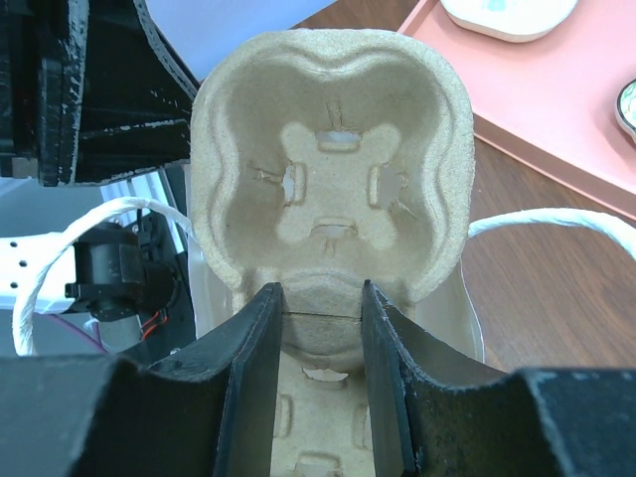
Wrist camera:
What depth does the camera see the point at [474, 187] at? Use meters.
It's about 0.430 meters away.
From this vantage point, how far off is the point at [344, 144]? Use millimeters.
About 177 millimeters.
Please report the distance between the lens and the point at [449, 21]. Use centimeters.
Roughly 46.3 centimeters from the viewpoint.
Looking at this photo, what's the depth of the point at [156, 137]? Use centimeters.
It's roughly 16.7 centimeters from the lens.
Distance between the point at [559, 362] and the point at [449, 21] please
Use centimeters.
Estimated: 39.9 centimeters.
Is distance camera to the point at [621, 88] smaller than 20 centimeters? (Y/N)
N.
